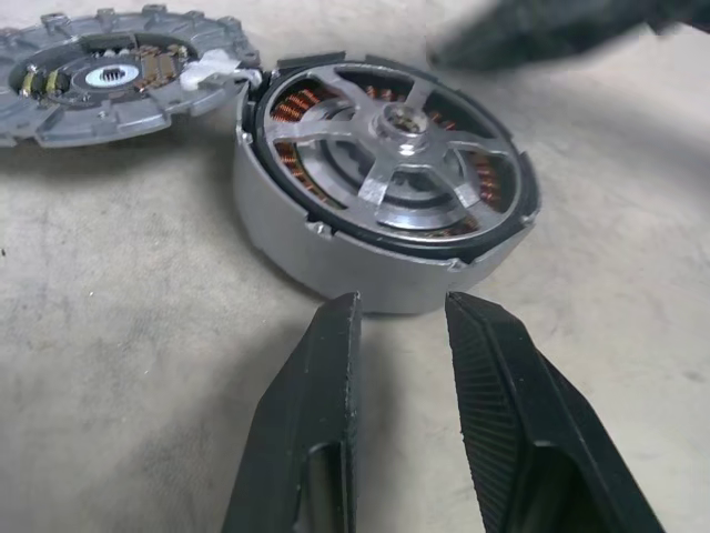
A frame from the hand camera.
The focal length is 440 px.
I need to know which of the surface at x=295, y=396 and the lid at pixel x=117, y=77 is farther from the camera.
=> lid at pixel x=117, y=77
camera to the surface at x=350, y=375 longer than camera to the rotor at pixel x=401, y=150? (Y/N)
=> N
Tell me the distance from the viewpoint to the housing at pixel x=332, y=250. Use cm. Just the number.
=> 10.0
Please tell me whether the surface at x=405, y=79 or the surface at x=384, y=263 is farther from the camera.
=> surface at x=405, y=79
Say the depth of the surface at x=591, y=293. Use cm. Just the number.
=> 14.5
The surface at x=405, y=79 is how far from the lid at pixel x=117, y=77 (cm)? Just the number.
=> 8.8
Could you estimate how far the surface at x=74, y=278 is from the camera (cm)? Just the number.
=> 10.1
